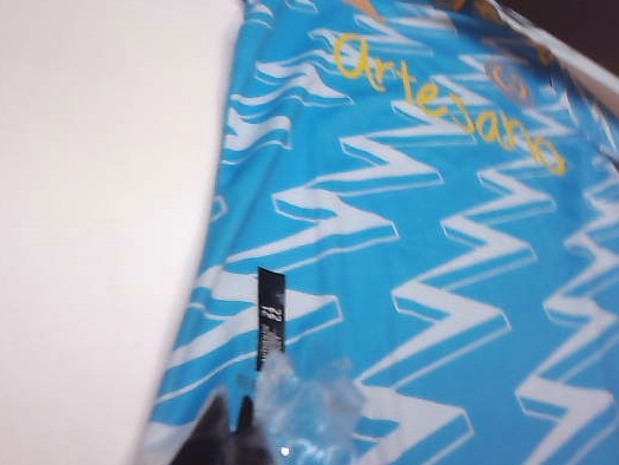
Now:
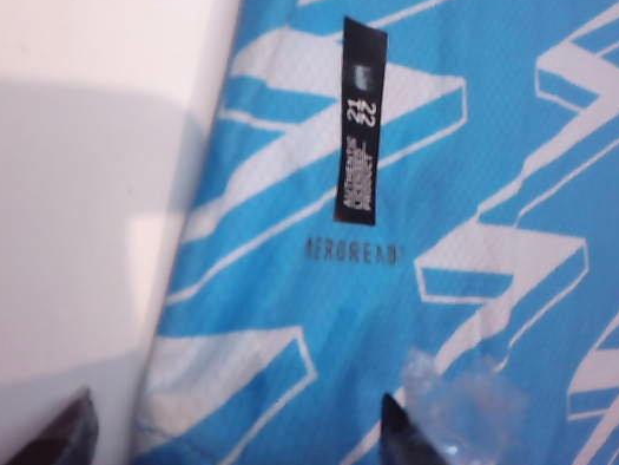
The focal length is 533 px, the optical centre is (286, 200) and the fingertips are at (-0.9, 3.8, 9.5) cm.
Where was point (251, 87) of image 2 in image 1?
[204, 293]
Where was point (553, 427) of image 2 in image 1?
out of view
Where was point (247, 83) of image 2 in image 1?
[201, 290]
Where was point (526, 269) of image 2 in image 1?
[413, 424]
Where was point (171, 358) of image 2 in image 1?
[156, 432]
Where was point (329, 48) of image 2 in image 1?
[249, 281]
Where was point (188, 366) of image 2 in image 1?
[165, 438]
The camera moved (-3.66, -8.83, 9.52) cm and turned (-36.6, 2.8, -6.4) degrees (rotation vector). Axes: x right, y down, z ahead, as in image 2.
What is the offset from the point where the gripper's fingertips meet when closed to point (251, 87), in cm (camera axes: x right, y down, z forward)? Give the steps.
Same point in image 1: (204, 293)
Lens distortion: small
Without the rotation = (204, 293) rotated by (36.6, -2.8, 6.4) degrees = (176, -82)
Shift in y = -82 − 87 = -169 px
Pixels from centre = -82 − 200 = -282 px
Depth = (focal length × move down − pixels from centre × move ahead) ÷ shift = (533 × (-8.83) − (-282) × 9.52) ÷ (-169) = (-4706.39 − (-2684.64)) ÷ (-169) = -2021.75 ÷ (-169) = 12.0 cm
Right of the camera = (x − centre x) × depth ÷ focal length = (251 − 286) × 12.0 ÷ 533 = -0.8 cm
Down from the camera = (y − centre y) × depth ÷ focal length = (87 − 200) × 12.0 ÷ 533 = -2.5 cm
From the fingertips = (right, down, depth) − fingertips = (-0.8, -2.5, 12.0) − (-0.9, 3.8, 9.5) = (0.1, -6.3, 2.5) cm
Between the fingers? no
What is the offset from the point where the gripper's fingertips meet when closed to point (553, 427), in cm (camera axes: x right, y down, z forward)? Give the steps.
Same point in image 1: out of view, so can't triangulate
Depth ≈ 19.3 cm
Right of the camera = (x − centre x) × depth ÷ focal length = (553 − 286) × 19.3 ÷ 533 = 9.7 cm
Down from the camera = (y − centre y) × depth ÷ focal length = (427 − 200) × 19.3 ÷ 533 = 8.2 cm
From the fingertips = (right, down, depth) − fingertips = (9.7, 8.2, 19.3) − (-0.9, 3.8, 9.5) = (10.6, 4.4, 9.8) cm
Between the fingers? no
